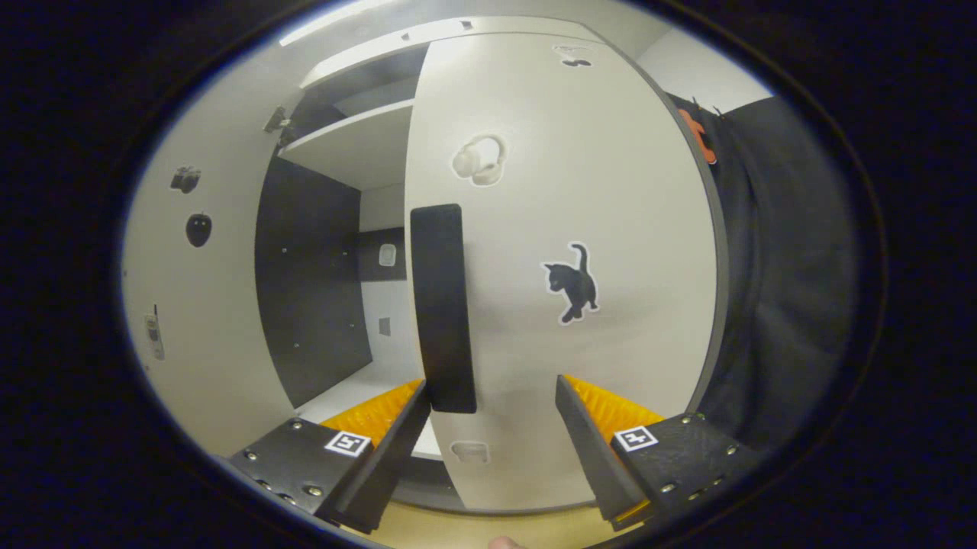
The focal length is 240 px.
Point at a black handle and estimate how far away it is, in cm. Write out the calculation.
Position in the image: (443, 305)
Edges: (415, 312), (467, 308)
Apparent size = √((467 − 415)² + (312 − 308)²) = 52 px
Actual size ≈ 3.0 cm
Distance from the camera = focal length × actual size / apparent size = 240 × 3.0 / 52 = 13.8 cm
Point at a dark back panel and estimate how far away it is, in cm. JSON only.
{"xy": [313, 290], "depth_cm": 33.6}
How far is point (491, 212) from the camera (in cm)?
16.1
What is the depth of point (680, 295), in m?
0.151
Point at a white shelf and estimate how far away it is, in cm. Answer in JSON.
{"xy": [351, 145], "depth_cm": 27.9}
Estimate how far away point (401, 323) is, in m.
0.482
